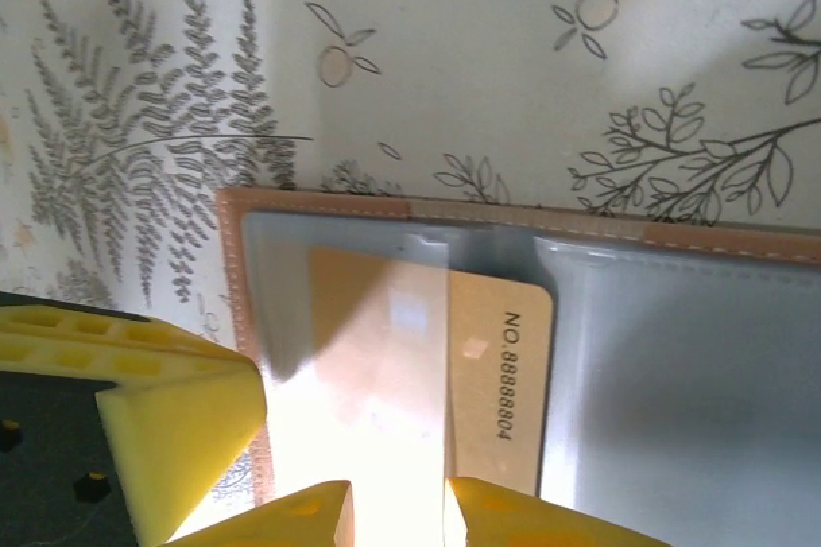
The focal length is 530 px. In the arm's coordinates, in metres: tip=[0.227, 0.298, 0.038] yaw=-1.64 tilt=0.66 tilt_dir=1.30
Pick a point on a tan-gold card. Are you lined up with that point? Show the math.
Tan-gold card: pixel (498, 372)
Going straight down, the gripper lands at: (462, 447)
Error right in the picture ≈ 0.008 m
Error up in the picture ≈ 0.020 m
Picture right, in the arm's axes = (cos(yaw), sin(yaw)) = (cos(-1.64), sin(-1.64)) = (-0.069, -0.998)
Picture up, in the arm's axes = (-sin(yaw), cos(yaw)) = (0.998, -0.069)
Move = error right × picture right + error up × picture up = 0.008 × (-0.069, -0.998) + 0.020 × (0.998, -0.069) = (0.019, -0.009) m
New position = tip + move = (0.227, 0.298) + (0.019, -0.009) = (0.246, 0.289) m
Length of the move = √(0.019² + (-0.009)²) = 0.021 m
Lined up (within 0.02 m)? 0.021 ≥ 0.02, so no
